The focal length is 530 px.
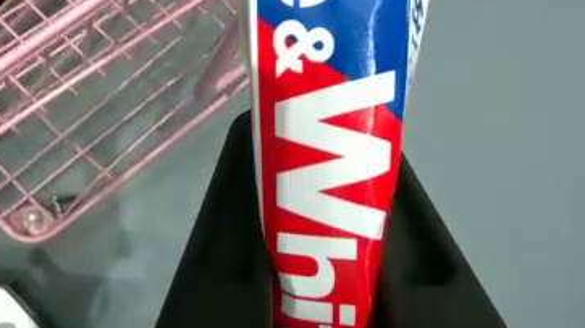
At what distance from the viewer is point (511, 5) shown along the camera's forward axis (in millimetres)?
1189

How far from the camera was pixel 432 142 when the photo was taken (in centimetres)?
109.3

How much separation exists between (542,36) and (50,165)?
106.6cm

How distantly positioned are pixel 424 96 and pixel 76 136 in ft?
2.257

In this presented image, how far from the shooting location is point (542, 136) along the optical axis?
116.6cm

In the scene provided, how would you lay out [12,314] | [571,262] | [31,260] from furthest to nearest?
[571,262] → [31,260] → [12,314]

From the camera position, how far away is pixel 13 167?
0.873 m

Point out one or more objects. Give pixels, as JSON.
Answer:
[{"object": "box", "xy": [332, 96]}]

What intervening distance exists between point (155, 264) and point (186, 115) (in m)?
0.277

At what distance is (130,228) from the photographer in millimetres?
928

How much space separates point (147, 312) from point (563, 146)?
92.9 centimetres

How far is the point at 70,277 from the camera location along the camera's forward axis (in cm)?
89.5

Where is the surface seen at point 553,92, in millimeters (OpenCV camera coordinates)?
(573, -157, 1189)

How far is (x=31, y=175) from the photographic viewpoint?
0.881m

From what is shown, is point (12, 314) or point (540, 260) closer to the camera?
point (12, 314)

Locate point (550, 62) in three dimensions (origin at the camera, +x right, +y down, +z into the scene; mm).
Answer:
(572, -227, 1197)

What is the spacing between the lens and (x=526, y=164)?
1146 mm

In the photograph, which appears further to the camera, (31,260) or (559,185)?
(559,185)
